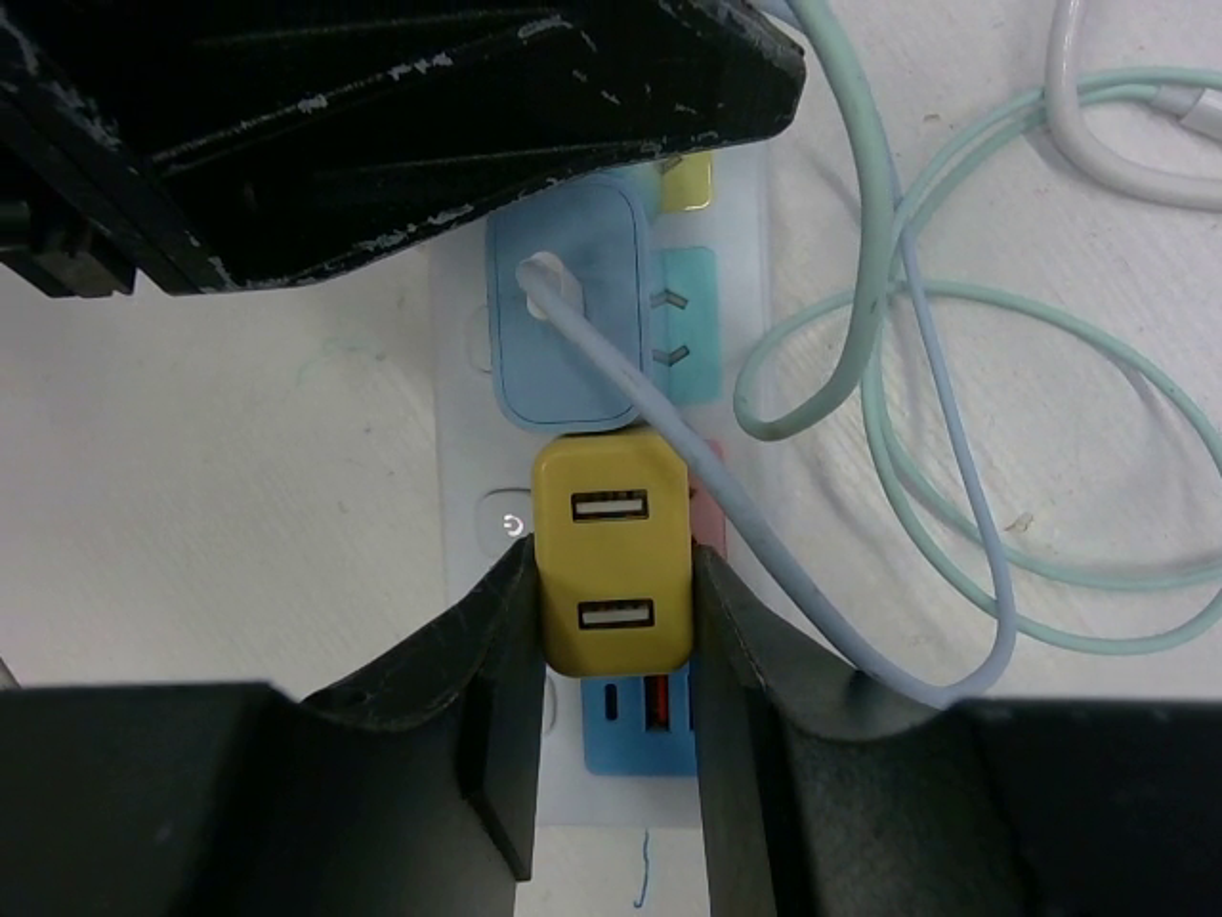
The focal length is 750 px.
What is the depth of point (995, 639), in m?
0.19
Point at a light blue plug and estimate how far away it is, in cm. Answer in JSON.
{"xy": [592, 224], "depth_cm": 12.6}
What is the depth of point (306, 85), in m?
0.08
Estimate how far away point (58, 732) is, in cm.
3.3
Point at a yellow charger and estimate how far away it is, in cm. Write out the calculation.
Position in the image: (613, 530)
Opposite edges: (608, 435), (617, 675)
Apparent span = √((617 - 608)² + (675 - 435)²) = 240 px
Actual span ≈ 4.0 cm
Depth = focal length × actual span / apparent span = 750 × 4.0 / 240 = 12.5 cm
